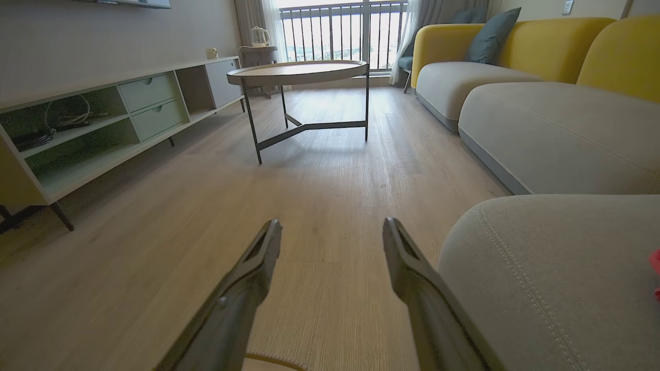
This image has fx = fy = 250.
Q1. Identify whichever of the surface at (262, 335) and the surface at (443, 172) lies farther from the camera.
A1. The surface at (443, 172)

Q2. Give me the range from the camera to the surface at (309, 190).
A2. 1.16 m

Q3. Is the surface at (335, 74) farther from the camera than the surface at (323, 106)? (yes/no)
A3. No

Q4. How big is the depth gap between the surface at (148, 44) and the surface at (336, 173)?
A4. 0.42 m

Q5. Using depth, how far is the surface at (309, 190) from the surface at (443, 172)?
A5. 0.63 m

